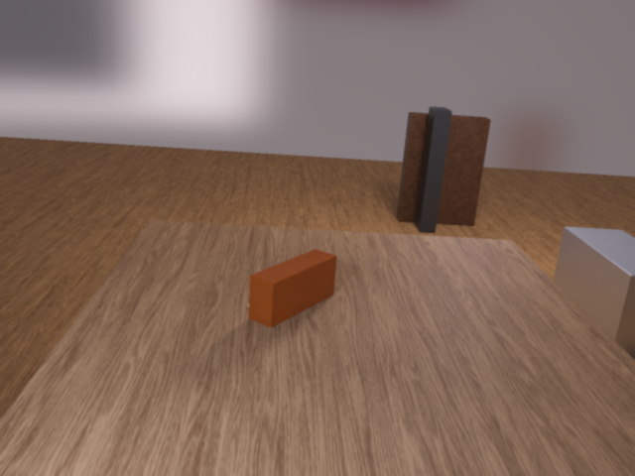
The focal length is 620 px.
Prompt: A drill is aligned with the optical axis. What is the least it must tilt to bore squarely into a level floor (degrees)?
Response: around 71°

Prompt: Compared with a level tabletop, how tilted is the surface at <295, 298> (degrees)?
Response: around 90°

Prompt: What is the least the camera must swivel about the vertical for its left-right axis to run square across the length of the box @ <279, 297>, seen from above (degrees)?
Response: around 34°

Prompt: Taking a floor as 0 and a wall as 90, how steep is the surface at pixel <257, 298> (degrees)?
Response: around 90°

